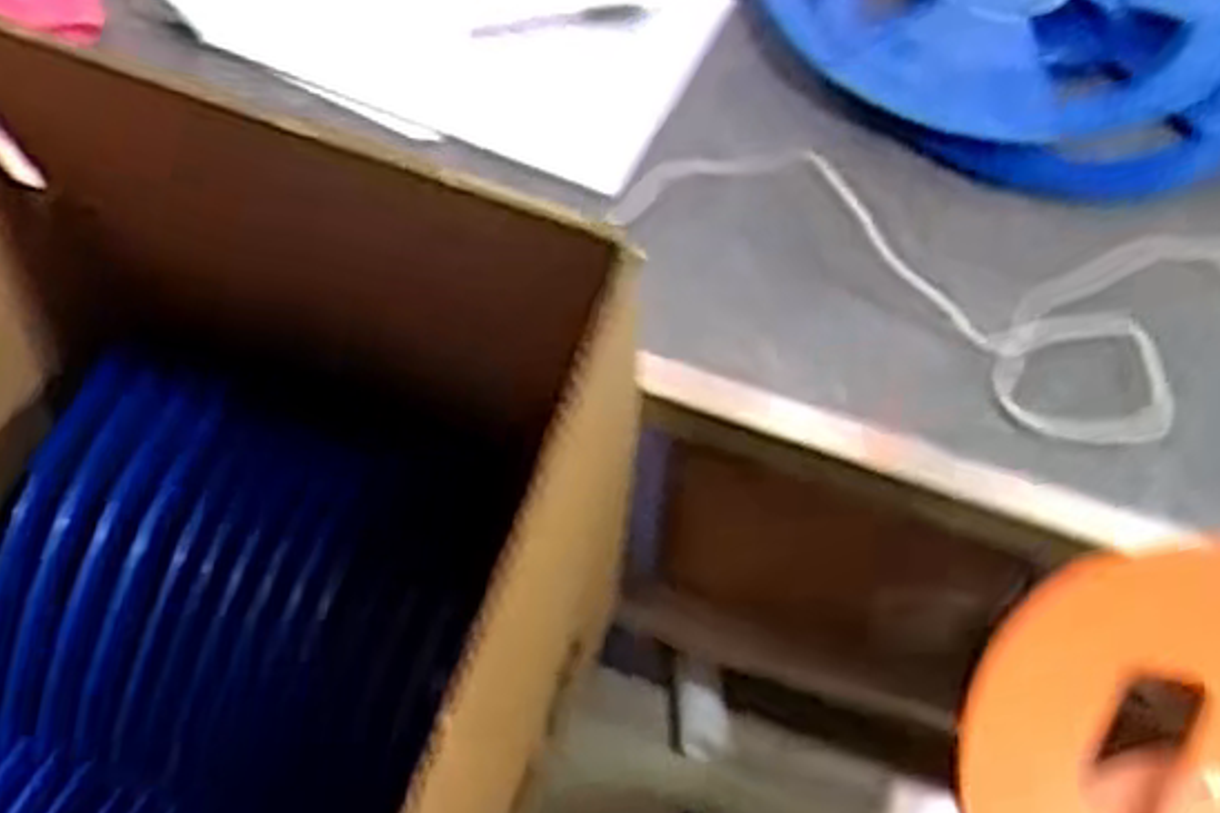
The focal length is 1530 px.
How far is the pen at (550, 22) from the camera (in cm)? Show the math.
Edges: (473, 28), (651, 11)
Physical size parallel to the image plane ~ 12.2 cm
Size in the image = sqrt((651 - 473)**2 + (28 - 11)**2) = 179 px
Depth = focal length * physical size / size in the image = 1530 * 12.2 / 179 = 104.3 cm
